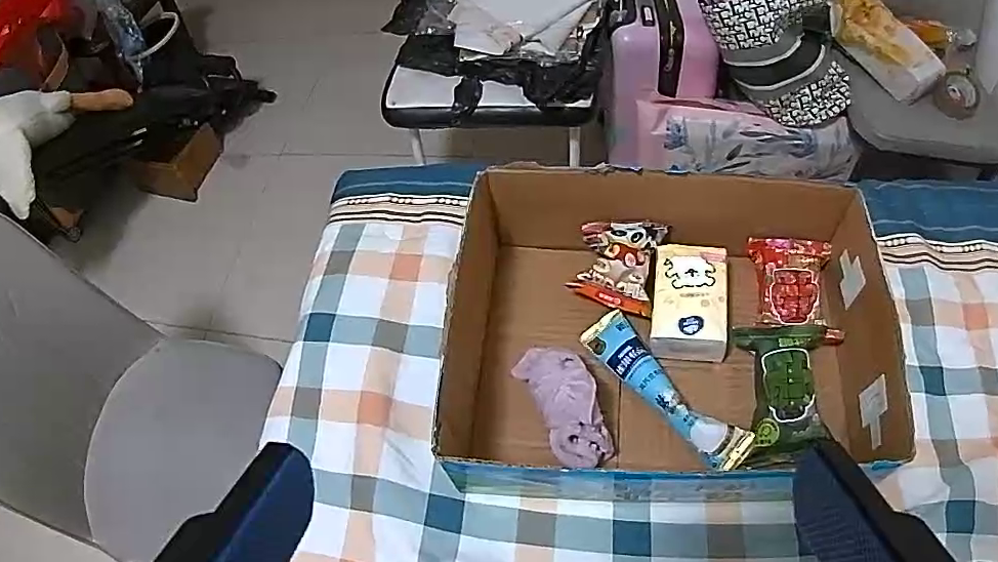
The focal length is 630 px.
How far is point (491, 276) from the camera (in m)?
0.574
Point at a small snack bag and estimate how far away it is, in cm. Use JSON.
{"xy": [617, 262], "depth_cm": 53.5}
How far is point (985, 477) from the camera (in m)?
0.445
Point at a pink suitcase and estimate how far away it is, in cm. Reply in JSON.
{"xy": [661, 63], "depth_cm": 123.6}
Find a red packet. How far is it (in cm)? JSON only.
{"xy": [791, 282], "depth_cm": 54.3}
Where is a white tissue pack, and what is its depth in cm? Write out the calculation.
Position in the image: (689, 298)
Endpoints: (686, 360), (695, 246)
Span in the image = √((695 - 686)² + (360 - 246)²) = 114 px
Physical span ≈ 10.1 cm
Depth = focal length · physical span / span in the image = 630 · 10.1 / 114 = 55.8 cm
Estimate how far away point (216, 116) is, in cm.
173.6
